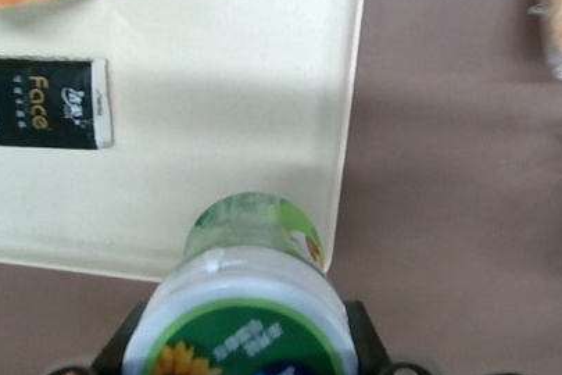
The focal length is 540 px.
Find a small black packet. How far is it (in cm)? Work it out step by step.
Position in the image: (39, 102)
Endpoints: (43, 59), (43, 146)
Size in pixels = 146 - 59 = 87 px
Actual size: about 5.2 cm
Distance from the camera = focal length * actual size / size in pixels = 540 * 5.2 / 87 = 32.3 cm
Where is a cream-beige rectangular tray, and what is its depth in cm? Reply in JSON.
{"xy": [228, 42], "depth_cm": 32.3}
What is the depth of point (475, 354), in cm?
36.7
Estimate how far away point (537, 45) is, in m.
0.31
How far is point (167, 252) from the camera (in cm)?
36.1
